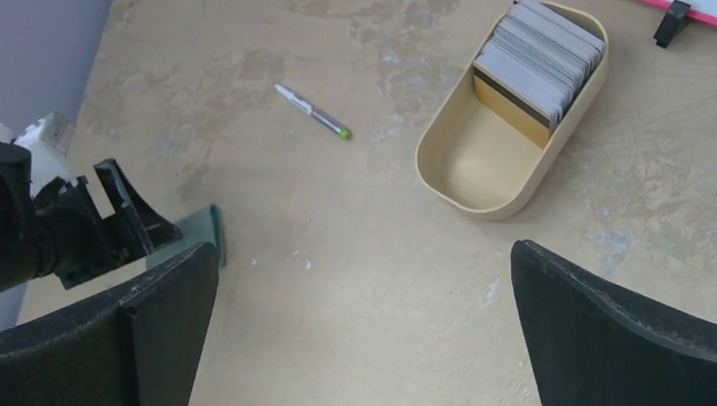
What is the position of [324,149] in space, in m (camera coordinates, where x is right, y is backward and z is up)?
(-0.037, -0.536, 0.058)

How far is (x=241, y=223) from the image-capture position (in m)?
0.56

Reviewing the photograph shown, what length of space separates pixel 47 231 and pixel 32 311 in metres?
0.37

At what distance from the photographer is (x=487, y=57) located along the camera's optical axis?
1.338 feet

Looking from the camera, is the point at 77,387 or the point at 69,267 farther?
the point at 69,267

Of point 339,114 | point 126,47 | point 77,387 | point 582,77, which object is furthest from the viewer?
point 126,47

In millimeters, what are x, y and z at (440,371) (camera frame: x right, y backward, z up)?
(71, -423, -144)

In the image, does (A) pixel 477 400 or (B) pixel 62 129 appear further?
(B) pixel 62 129

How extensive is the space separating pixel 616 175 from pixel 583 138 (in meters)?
0.04

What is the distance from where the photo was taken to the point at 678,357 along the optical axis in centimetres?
6.9

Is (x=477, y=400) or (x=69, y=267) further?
(x=69, y=267)

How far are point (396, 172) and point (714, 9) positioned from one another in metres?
0.29

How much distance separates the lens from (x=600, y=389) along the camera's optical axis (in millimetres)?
92

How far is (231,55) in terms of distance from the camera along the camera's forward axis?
0.64 metres

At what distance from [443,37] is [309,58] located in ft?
0.53

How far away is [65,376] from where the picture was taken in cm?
7.6

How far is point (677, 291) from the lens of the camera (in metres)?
0.36

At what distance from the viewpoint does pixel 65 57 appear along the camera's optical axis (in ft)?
2.62

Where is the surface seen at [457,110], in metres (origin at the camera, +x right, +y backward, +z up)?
(0.090, -0.448, 0.084)

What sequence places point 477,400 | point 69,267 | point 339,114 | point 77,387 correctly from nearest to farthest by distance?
point 77,387 < point 477,400 < point 69,267 < point 339,114

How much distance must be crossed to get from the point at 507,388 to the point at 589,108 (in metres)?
0.24

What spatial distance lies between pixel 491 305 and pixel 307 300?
0.605ft

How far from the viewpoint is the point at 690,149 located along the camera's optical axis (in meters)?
0.38
